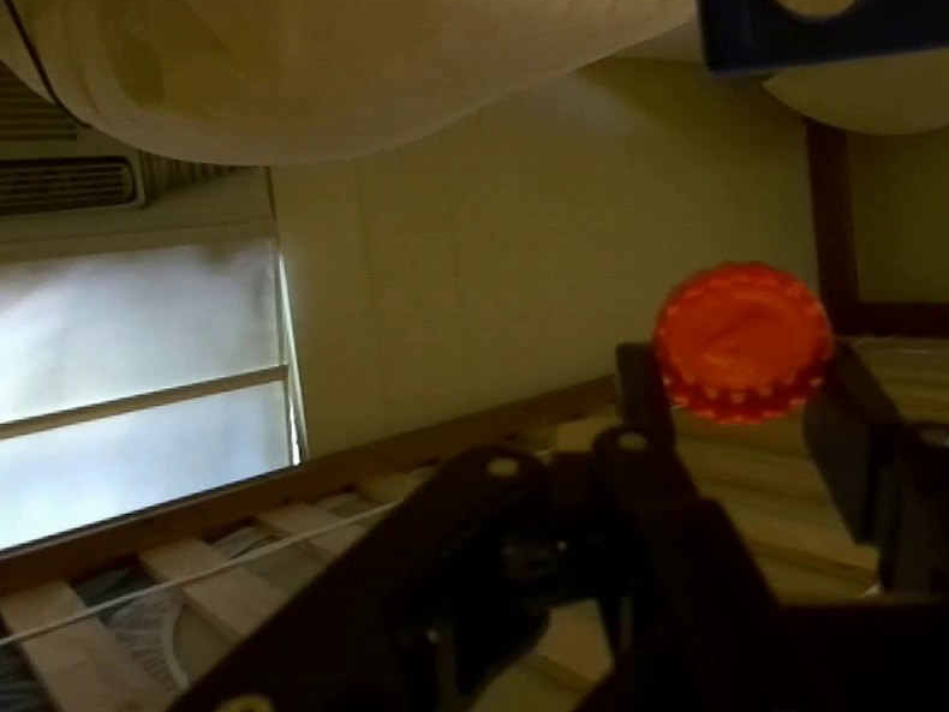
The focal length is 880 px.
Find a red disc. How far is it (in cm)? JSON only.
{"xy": [745, 331], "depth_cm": 16.4}
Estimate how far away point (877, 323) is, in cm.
208.5
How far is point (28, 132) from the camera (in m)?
1.11
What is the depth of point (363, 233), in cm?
141.8
